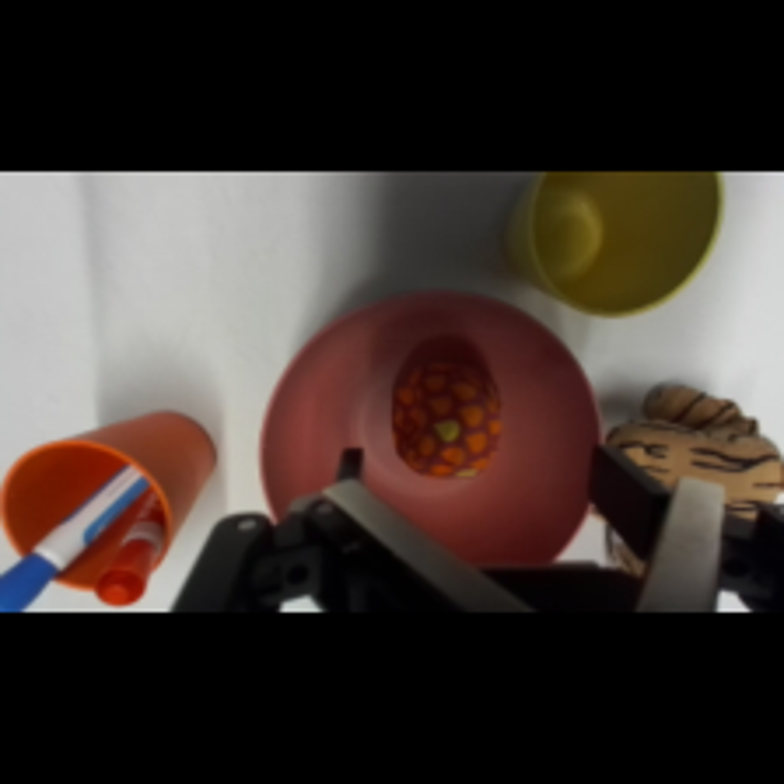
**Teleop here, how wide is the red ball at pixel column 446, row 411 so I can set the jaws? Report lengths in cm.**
Just about 5.7 centimeters.

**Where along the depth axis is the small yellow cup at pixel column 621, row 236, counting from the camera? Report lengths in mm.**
228 millimeters or so.

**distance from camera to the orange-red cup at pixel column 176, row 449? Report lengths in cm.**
It's about 22.8 centimeters away.

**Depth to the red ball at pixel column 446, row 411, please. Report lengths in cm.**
Looks like 22.2 centimeters.

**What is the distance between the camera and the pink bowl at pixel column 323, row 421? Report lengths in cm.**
That's 25.2 centimeters.

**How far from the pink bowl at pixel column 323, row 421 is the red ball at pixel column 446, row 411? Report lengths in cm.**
I'd say 7.6 centimeters.

